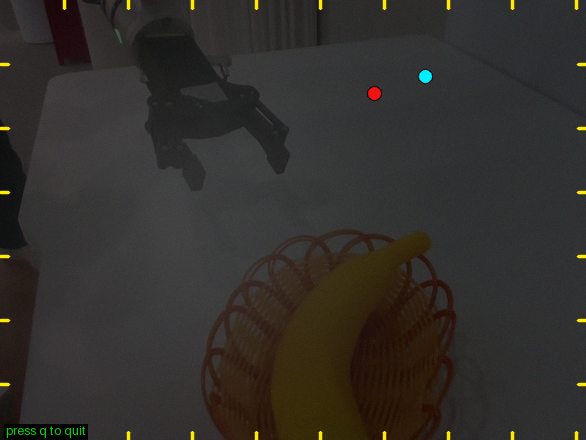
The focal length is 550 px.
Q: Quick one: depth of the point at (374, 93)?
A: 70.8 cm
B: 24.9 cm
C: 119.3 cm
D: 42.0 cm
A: A: 70.8 cm
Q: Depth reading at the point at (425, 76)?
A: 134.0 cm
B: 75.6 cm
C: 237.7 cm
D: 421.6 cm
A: B: 75.6 cm
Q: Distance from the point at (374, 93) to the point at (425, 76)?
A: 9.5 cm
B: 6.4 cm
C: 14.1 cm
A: A: 9.5 cm
